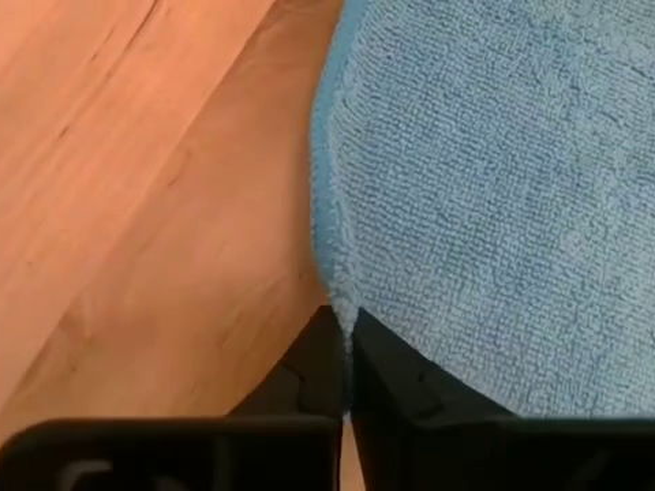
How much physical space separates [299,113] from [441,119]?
39mm

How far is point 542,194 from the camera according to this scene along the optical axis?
12.6 cm

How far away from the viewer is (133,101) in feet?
0.34

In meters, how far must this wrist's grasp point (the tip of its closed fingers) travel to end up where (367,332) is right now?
0.02

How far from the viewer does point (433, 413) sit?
59 mm

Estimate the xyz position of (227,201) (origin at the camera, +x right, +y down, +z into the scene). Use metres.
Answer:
(-0.024, -0.011, 0.105)

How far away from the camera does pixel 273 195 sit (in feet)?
0.36

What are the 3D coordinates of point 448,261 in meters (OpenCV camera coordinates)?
(0.031, 0.004, 0.117)

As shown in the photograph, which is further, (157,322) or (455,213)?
(455,213)

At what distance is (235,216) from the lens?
0.10 m

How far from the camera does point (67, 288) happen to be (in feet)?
0.31

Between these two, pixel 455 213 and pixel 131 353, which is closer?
pixel 131 353

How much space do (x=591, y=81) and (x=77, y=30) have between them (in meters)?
0.14

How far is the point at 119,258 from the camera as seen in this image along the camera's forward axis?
0.10 m

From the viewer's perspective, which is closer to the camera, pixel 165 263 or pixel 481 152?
pixel 165 263

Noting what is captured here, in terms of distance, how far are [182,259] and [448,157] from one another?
74 mm

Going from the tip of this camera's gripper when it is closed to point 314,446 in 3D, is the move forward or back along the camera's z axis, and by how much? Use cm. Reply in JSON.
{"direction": "back", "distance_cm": 7.5}

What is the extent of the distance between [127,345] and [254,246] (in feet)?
0.12

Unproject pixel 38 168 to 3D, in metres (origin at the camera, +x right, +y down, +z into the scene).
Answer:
(-0.065, -0.017, 0.096)

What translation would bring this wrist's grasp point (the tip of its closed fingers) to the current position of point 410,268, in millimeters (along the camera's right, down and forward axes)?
(15, -13, 5)

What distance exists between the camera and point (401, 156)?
11.8 cm

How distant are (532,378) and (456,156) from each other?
0.205 feet

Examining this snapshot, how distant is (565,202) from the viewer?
0.420 feet

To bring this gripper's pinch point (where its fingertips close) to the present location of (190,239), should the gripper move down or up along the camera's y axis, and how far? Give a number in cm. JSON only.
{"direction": "up", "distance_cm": 2.0}
